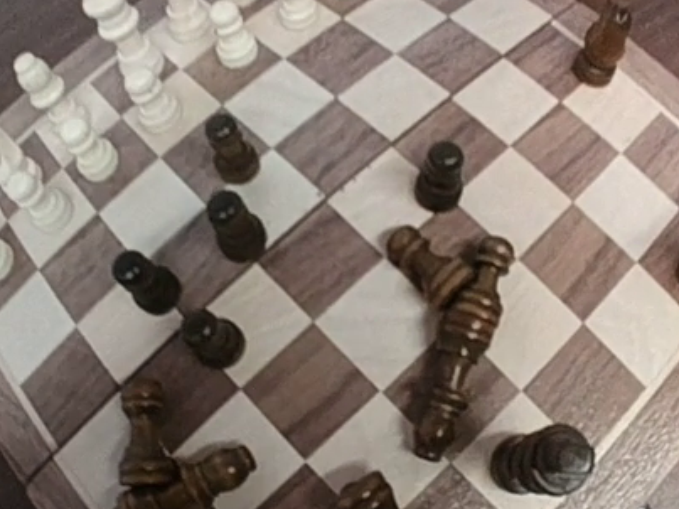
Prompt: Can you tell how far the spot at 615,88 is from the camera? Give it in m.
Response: 0.199 m

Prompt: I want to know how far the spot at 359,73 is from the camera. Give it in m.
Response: 0.208 m

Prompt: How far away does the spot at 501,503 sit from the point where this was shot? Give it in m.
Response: 0.150 m

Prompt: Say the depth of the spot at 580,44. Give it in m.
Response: 0.208 m

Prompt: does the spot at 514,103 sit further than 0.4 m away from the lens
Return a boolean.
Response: false

